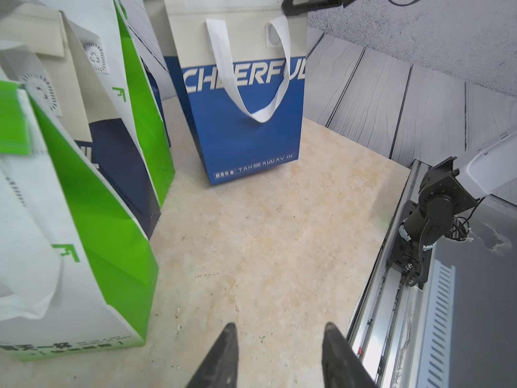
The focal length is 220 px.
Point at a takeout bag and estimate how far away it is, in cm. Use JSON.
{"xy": [244, 134], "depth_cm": 37.3}
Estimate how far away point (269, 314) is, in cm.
31.0
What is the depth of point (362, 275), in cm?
38.1
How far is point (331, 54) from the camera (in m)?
0.643
